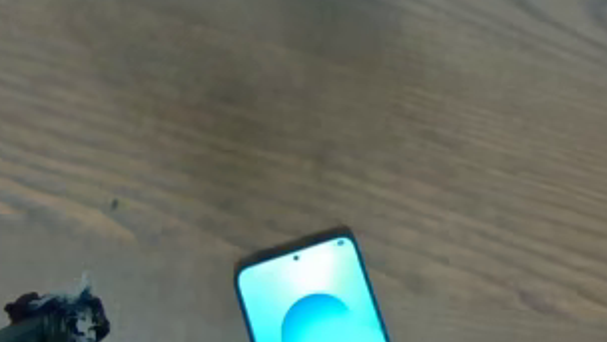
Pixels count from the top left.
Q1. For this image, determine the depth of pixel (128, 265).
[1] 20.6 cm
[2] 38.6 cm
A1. 2

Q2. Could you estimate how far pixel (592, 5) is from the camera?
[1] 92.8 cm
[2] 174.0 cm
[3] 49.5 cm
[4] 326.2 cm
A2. 3

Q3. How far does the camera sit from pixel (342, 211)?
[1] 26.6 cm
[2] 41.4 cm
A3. 2

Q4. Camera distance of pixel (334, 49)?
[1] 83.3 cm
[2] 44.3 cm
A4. 2

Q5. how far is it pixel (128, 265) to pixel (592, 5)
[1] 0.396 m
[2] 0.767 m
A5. 1

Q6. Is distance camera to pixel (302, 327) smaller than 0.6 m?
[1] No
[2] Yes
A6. 2

